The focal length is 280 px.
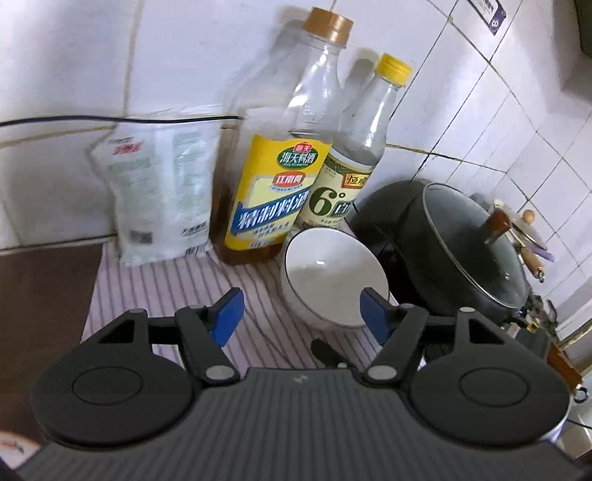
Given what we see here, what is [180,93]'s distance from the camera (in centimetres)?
19.3

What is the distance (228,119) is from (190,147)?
0.042 m

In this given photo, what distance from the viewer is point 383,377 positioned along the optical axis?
58 millimetres

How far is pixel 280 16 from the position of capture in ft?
0.563

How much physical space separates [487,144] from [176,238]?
65.3 cm

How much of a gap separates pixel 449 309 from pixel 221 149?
33.1 cm

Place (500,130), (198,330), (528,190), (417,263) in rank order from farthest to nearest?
1. (528,190)
2. (500,130)
3. (417,263)
4. (198,330)

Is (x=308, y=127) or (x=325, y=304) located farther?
(x=325, y=304)

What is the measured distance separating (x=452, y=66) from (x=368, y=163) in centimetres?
20.8

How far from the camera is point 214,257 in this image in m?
0.300

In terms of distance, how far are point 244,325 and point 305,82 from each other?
0.226 m

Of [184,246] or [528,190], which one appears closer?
[184,246]

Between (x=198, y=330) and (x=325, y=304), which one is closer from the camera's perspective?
(x=198, y=330)

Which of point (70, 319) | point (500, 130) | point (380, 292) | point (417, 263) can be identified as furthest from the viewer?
point (500, 130)

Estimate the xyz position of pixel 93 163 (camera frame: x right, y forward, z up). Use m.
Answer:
(-0.186, 0.197, 0.062)

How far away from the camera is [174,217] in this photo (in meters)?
0.238

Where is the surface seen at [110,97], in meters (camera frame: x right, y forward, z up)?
(-0.147, 0.163, 0.106)

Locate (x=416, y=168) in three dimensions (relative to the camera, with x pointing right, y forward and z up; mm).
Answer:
(212, 448, 112)

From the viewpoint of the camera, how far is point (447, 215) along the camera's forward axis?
356 millimetres

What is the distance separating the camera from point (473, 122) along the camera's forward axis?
16.18 inches

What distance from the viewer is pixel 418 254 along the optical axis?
343mm

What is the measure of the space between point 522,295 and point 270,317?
0.367 meters

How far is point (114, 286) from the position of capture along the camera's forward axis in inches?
9.11
